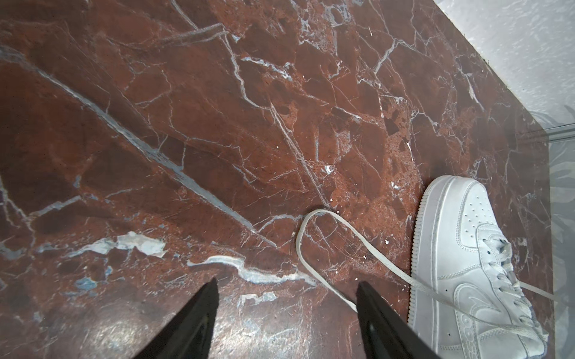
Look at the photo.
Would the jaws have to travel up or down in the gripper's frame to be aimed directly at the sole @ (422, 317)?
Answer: To aim directly at the sole @ (422, 317), the end effector must shift, in its own frame, down.
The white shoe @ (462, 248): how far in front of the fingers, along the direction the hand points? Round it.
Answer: About 12 cm, forward only.
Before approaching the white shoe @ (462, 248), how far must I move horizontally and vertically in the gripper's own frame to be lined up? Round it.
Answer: Go 22 cm to the right and 10 cm down.
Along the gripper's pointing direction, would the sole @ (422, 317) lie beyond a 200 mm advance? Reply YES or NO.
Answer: NO
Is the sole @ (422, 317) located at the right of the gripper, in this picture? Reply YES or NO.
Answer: YES
